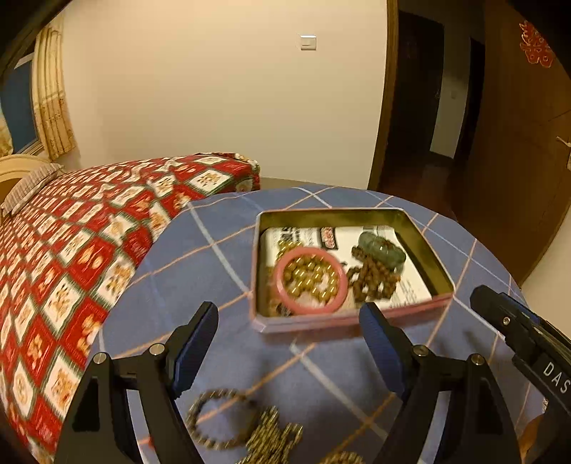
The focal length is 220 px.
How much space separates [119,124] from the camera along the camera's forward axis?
1.280 m

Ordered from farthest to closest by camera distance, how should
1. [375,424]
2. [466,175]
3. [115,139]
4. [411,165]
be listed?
[411,165]
[115,139]
[466,175]
[375,424]

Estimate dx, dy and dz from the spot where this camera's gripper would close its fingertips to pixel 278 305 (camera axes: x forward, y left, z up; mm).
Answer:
(86, 9, -25)

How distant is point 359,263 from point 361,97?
1.181 metres

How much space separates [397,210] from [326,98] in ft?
3.644

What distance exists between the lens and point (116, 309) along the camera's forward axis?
19.2 cm

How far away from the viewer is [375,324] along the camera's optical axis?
3.60 inches

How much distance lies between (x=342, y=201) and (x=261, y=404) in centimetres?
30.9

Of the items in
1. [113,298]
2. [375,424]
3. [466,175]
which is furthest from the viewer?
[466,175]

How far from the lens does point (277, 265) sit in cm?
22.8

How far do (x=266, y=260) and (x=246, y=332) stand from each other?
0.093m

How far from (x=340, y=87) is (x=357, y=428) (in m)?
1.366

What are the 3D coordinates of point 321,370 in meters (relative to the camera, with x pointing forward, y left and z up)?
(0.168, -0.029, -0.109)

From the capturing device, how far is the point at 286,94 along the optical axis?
3.489 feet

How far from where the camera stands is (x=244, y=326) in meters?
0.202

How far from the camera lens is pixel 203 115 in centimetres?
121.9

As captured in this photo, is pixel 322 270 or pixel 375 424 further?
pixel 322 270

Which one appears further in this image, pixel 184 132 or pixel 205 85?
pixel 184 132

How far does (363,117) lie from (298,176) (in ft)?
1.940

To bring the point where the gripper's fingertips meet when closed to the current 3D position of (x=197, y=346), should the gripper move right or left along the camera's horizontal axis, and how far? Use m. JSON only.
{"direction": "left", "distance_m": 0.038}

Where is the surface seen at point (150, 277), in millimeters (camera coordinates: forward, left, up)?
(230, 168, -39)

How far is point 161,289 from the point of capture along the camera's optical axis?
221 millimetres

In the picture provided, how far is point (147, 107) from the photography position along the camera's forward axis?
1177mm

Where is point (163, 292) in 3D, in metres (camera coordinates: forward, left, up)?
(0.219, 0.141, -0.053)

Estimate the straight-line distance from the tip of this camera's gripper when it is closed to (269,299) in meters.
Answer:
0.095

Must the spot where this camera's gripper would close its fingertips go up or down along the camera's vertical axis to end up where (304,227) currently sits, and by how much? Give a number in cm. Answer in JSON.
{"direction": "up", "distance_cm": 5.9}

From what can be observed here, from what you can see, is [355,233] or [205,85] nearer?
[355,233]
